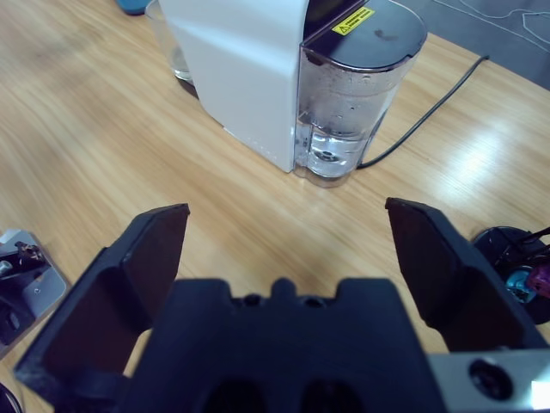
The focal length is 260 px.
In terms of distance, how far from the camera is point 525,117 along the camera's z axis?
386 mm

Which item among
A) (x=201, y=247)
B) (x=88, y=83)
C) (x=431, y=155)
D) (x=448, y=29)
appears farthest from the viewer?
(x=448, y=29)

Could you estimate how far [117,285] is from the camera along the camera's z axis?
72mm

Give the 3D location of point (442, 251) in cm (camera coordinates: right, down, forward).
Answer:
(5.0, 1.0, 7.9)

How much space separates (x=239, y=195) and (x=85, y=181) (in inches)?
8.18

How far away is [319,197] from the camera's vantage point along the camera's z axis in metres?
0.33

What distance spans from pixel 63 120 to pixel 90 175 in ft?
0.43

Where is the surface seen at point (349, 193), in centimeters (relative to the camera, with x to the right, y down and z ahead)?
(8.7, -3.3, 33.1)

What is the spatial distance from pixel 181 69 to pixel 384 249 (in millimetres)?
381

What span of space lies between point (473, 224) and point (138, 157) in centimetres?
44.7

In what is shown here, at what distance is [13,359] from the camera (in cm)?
24.8

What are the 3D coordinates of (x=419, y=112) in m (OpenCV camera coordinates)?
(0.211, -0.163, 0.390)

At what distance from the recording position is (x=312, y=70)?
200 mm

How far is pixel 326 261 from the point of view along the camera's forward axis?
11.51 inches

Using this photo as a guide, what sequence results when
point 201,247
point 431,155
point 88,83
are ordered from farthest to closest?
point 88,83
point 431,155
point 201,247

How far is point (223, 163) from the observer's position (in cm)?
35.0

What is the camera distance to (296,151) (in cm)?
30.2

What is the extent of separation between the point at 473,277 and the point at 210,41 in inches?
11.72

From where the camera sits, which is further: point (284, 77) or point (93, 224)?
point (93, 224)

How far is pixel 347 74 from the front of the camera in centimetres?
18.5

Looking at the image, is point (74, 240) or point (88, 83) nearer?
point (74, 240)

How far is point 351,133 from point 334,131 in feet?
0.05
